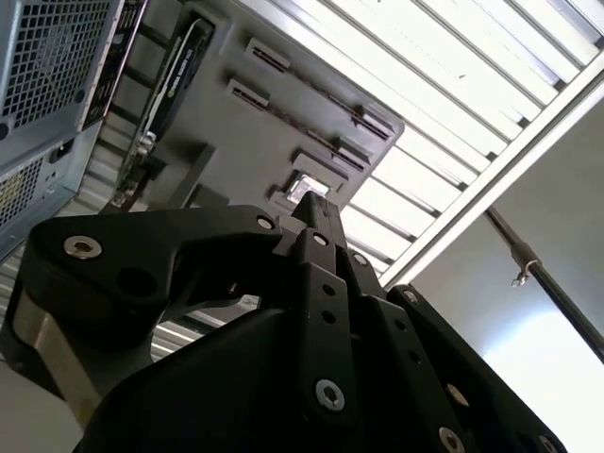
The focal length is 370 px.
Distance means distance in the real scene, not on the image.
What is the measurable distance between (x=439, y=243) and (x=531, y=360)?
5.541 ft

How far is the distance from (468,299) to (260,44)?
1.453 metres

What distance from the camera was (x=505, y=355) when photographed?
1.697 meters

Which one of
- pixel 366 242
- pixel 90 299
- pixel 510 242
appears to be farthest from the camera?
pixel 510 242

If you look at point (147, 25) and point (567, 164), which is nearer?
point (147, 25)

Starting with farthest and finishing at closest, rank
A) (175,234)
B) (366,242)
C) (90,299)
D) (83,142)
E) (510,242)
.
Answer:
(510,242), (366,242), (83,142), (175,234), (90,299)

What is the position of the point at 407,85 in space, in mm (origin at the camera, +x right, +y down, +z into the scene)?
(95, -126, 332)

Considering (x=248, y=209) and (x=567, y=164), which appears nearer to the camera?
(x=248, y=209)

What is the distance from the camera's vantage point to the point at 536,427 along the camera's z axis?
0.261ft

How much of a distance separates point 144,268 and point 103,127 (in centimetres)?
34.4

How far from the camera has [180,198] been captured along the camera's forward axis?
272mm

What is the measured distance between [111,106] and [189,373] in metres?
0.354

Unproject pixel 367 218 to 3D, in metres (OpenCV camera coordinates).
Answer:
(0.073, -0.008, 0.409)

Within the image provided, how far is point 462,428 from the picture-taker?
7.0 centimetres

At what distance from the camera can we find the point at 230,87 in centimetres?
30.9

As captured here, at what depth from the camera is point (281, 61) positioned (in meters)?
0.304

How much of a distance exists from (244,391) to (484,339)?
1.832 metres

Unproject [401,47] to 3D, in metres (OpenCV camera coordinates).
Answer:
(0.085, -0.151, 0.315)

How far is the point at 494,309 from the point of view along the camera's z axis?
1.517 meters

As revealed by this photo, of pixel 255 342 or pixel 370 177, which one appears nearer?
pixel 255 342

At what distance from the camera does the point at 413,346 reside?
84 millimetres

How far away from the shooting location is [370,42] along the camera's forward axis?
313 millimetres

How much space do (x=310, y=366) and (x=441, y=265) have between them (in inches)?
56.15
